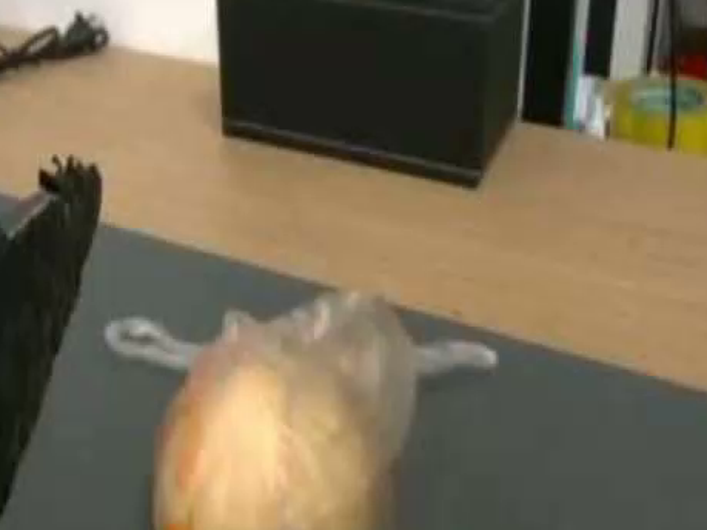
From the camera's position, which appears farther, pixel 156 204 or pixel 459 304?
pixel 156 204

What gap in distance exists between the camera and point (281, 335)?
0.939 ft

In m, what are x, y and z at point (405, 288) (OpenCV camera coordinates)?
(0.029, 0.009, 0.417)

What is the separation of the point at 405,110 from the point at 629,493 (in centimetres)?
25.7

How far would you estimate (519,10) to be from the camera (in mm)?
543

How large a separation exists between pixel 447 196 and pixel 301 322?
0.226 meters

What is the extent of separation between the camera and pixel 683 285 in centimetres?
42.1

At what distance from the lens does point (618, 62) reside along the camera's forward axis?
166.1 cm

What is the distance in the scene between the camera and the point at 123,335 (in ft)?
1.242

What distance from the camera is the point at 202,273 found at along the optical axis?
16.65 inches

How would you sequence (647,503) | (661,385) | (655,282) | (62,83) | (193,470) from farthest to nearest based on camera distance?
(62,83) → (655,282) → (661,385) → (647,503) → (193,470)

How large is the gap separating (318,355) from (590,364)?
0.156m

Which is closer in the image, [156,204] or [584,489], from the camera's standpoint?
[584,489]

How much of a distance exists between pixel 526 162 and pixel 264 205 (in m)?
0.193

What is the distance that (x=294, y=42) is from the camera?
51.6 centimetres

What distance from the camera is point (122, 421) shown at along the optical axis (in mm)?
333

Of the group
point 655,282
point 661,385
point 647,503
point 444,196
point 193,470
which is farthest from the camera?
point 444,196

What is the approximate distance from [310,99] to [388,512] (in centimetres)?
29.3

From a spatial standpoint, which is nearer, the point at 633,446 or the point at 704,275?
the point at 633,446

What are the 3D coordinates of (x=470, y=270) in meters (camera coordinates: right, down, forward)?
(0.068, 0.001, 0.432)

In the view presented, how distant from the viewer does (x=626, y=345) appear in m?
0.380

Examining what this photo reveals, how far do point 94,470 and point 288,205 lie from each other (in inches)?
8.21

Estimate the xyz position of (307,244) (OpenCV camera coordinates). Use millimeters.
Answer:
(-28, -10, 451)
